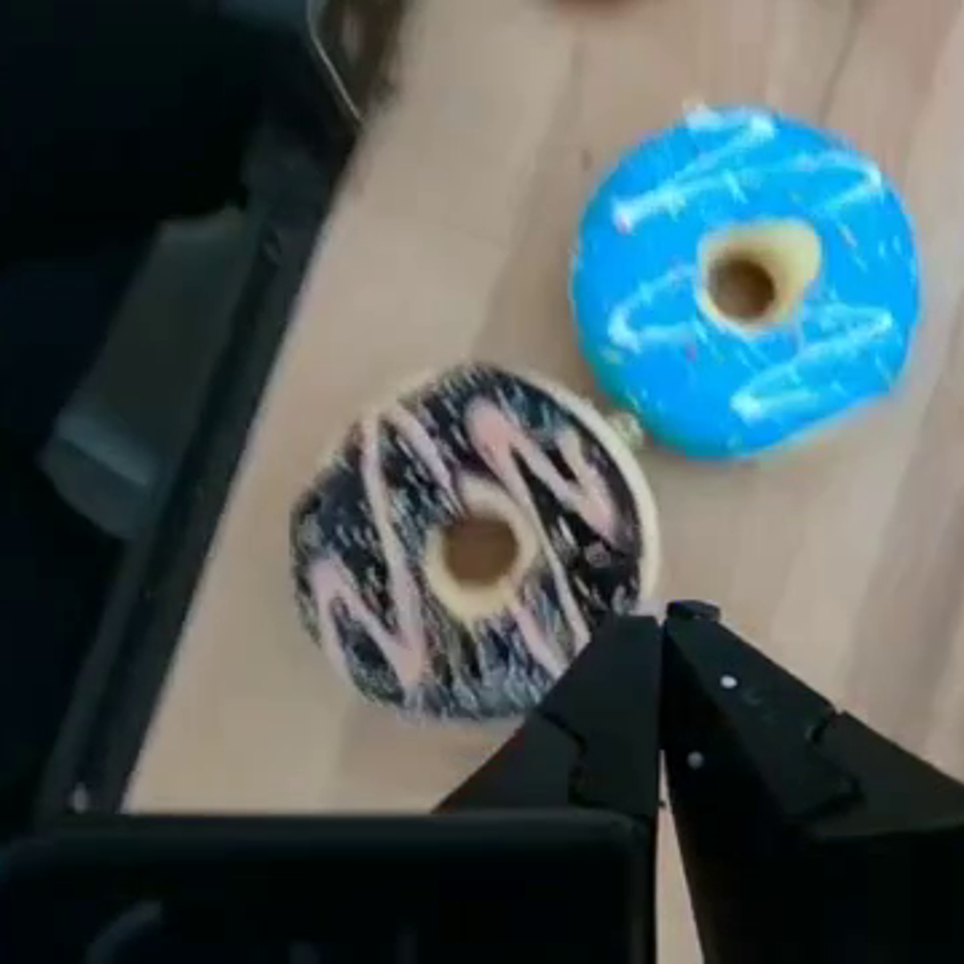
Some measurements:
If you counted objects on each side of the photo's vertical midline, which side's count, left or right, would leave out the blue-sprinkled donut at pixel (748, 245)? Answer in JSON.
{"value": "left"}
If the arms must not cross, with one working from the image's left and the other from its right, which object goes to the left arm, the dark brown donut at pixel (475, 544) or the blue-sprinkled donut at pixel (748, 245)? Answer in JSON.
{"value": "the dark brown donut"}
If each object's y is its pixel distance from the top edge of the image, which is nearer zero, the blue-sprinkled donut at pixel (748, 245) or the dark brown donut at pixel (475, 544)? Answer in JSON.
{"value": "the blue-sprinkled donut"}
